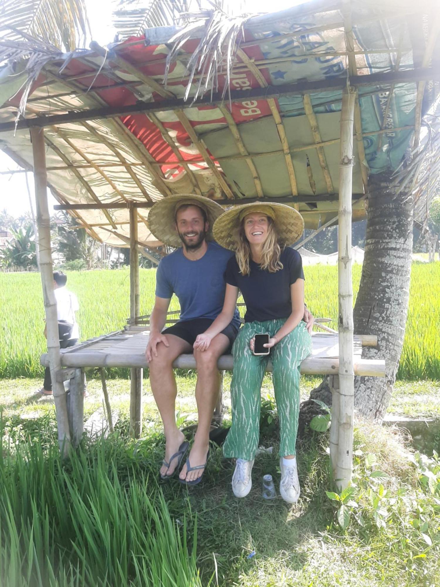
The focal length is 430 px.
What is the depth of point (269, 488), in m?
2.262
